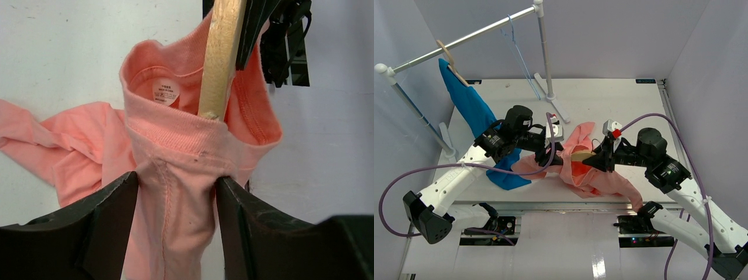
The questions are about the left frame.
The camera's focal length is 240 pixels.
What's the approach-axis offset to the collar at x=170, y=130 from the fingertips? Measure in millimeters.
6 millimeters
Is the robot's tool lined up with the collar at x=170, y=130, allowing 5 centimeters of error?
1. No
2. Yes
2
